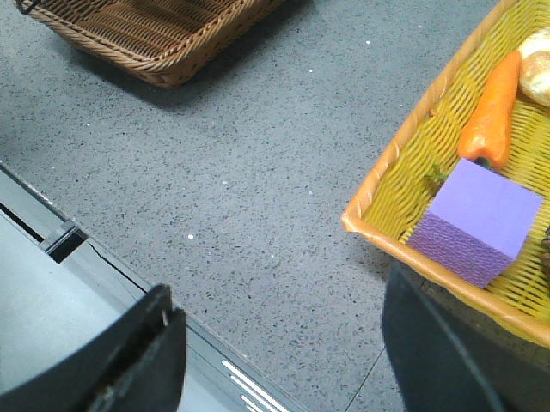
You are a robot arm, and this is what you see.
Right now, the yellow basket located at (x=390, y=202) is 223 millimeters from the gripper tips.
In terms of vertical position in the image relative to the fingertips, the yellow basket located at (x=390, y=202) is further up.
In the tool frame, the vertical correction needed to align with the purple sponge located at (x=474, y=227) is 44 millimeters down.
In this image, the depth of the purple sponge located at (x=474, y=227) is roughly 275 millimeters.
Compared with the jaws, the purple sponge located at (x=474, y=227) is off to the right.
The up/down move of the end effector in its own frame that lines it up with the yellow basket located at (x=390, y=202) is 46 millimeters down.
